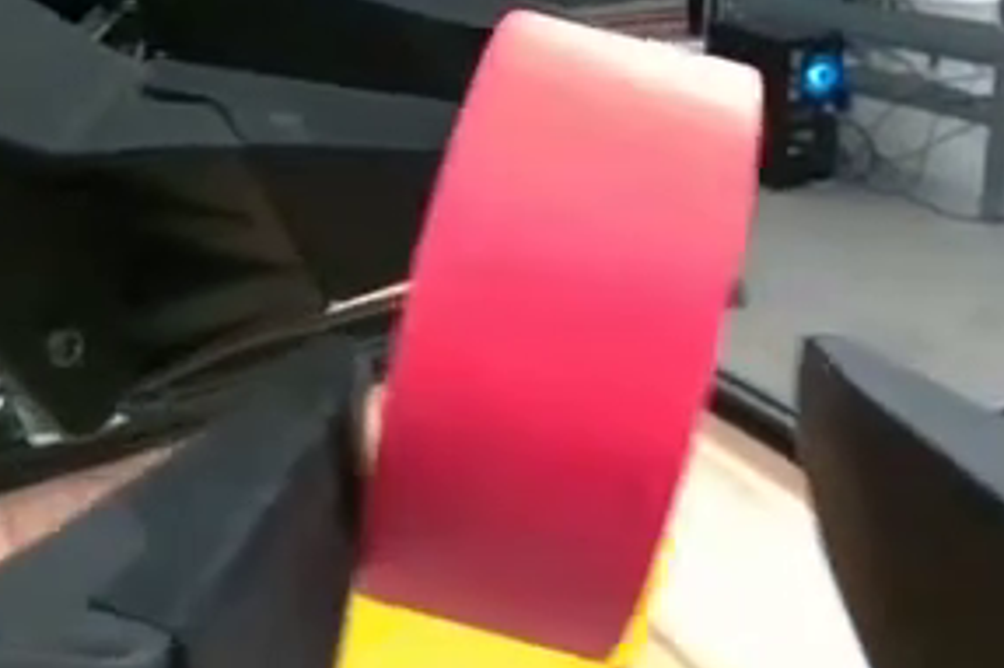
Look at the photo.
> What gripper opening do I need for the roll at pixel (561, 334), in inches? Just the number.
1.0
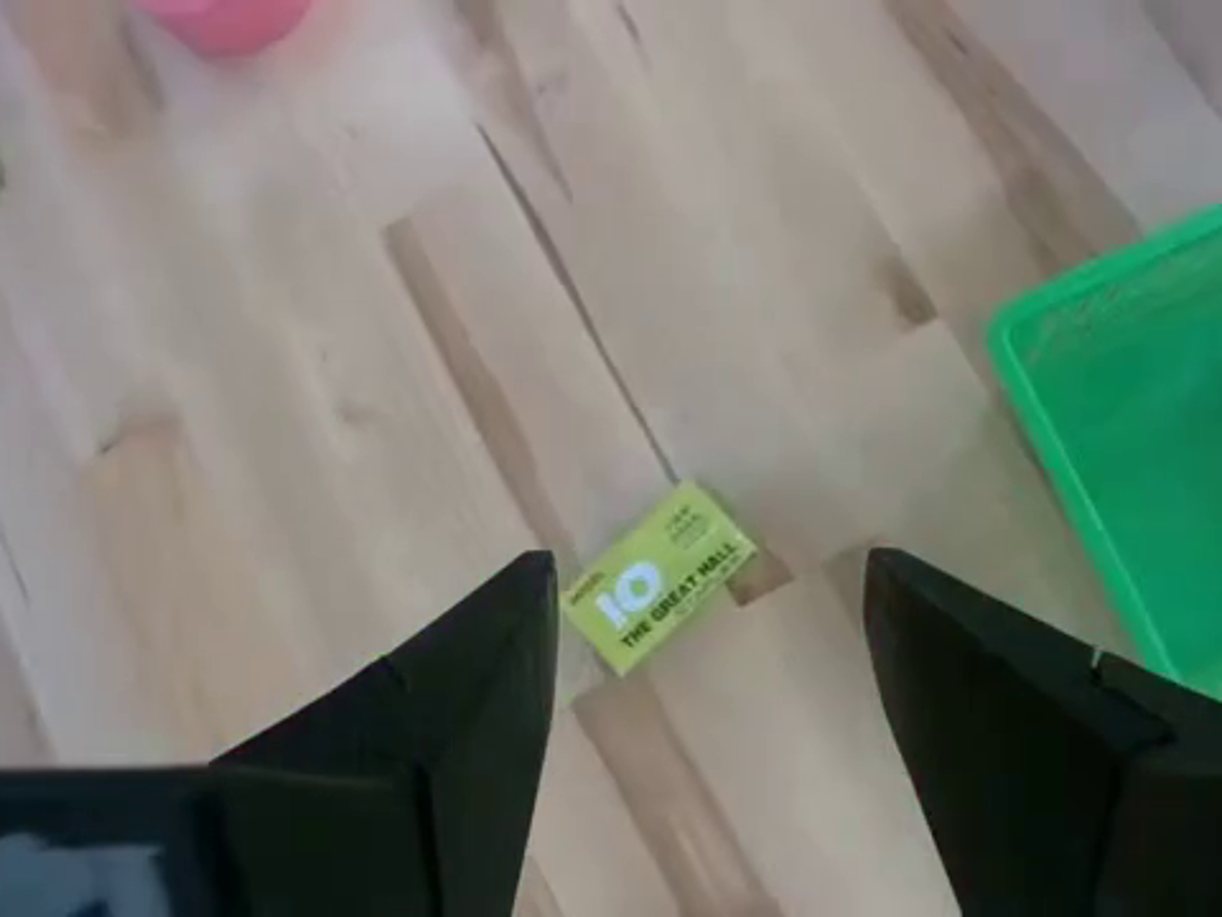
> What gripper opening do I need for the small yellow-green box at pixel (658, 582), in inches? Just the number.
1.1
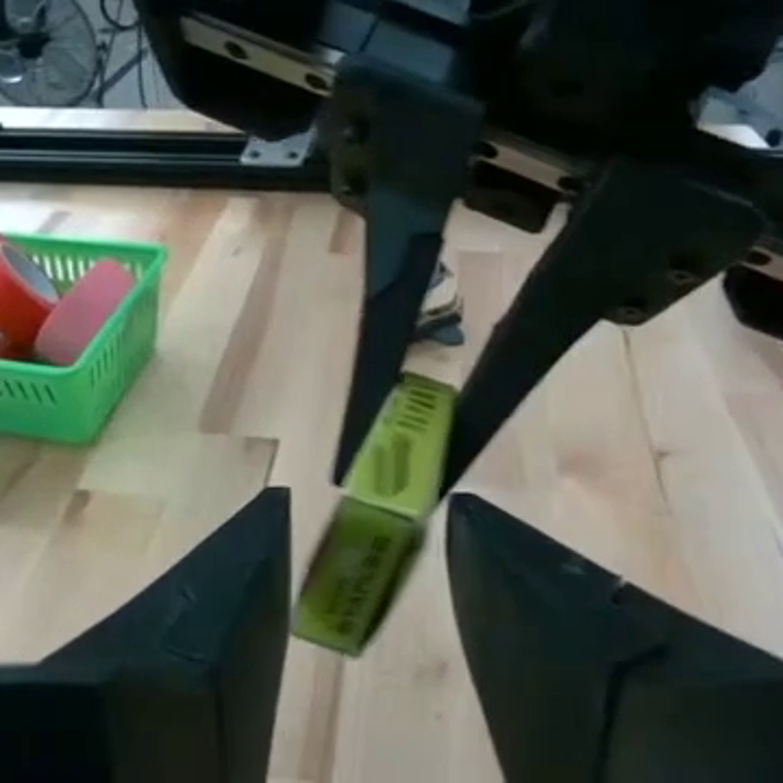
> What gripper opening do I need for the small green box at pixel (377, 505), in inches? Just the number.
0.5
